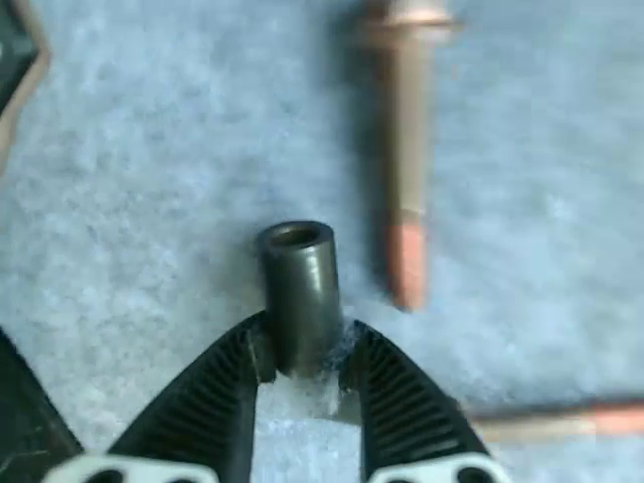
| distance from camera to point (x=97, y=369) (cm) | 13.4 |
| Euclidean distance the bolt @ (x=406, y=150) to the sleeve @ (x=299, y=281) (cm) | 3.6 |
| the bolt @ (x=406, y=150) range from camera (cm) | 9.3 |
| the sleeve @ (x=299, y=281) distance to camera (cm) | 9.9 |
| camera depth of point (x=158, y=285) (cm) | 12.0 |
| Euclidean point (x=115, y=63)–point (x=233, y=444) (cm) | 8.0 |
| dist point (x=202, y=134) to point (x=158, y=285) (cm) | 4.4 |
